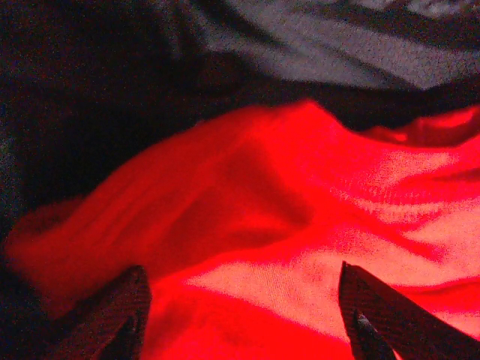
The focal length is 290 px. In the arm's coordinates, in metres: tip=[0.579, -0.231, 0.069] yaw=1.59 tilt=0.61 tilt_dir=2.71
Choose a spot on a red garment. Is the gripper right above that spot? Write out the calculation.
Red garment: at (300, 226)
Where the gripper would land: (237, 273)
Gap right in the image ≈ 0.024 m
Gap up in the image ≈ 0.017 m
Image right, in the arm's axes = (cos(yaw), sin(yaw)) = (cos(1.59), sin(1.59)) = (-0.019, 1.000)
Image up, in the arm's axes = (-sin(yaw), cos(yaw)) = (-1.000, -0.019)
Move = gap right * image right + gap up * image up = 0.024 * (-0.019, 1.000) + 0.017 * (-1.000, -0.019) = (-0.017, 0.024) m
Target = tip + move = (0.579, -0.231) + (-0.017, 0.024) = (0.562, -0.207) m
Distance to move = sqrt((-0.017)^2 + 0.024^2) = 0.029 m
Lined up (within 0.02 m)? 0.029 >= 0.02, so no
